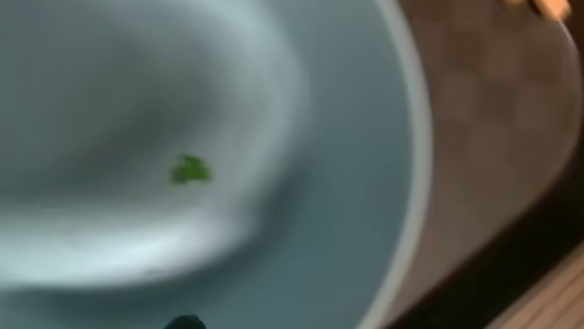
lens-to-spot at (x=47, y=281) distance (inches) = 6.2
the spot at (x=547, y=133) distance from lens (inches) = 7.1
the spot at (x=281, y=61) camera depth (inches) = 6.3
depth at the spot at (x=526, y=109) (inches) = 7.0
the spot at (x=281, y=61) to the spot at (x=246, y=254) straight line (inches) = 2.0
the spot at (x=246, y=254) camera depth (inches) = 6.5
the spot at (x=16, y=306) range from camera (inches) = 6.0
